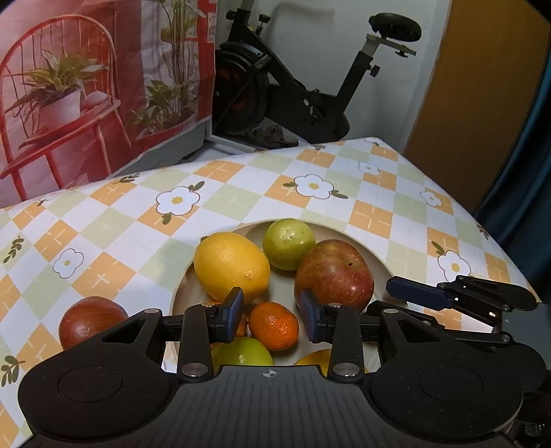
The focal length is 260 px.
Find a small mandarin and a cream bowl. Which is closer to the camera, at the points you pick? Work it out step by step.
Small mandarin: at (273, 325), depth ≈ 16.7 cm
Cream bowl: at (378, 265), depth ≈ 22.9 cm
Depths: 16.7 < 22.9
Answer: small mandarin
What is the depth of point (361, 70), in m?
0.81
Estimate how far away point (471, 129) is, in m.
0.52
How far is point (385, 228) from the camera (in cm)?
30.0
